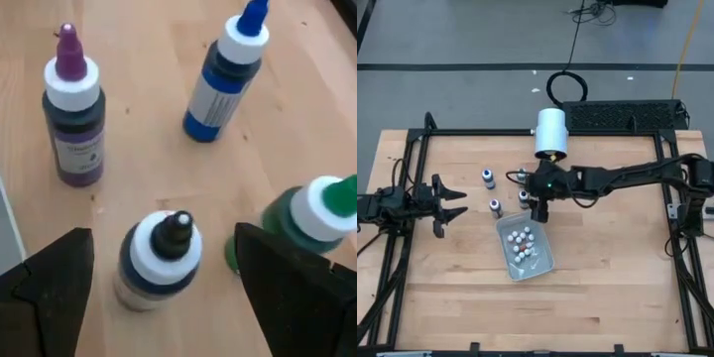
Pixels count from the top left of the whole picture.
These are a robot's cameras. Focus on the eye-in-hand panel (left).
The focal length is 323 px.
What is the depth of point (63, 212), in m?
0.223
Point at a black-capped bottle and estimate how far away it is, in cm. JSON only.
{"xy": [159, 260], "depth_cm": 12.0}
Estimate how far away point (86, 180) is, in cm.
22.6
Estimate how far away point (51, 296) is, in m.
0.064
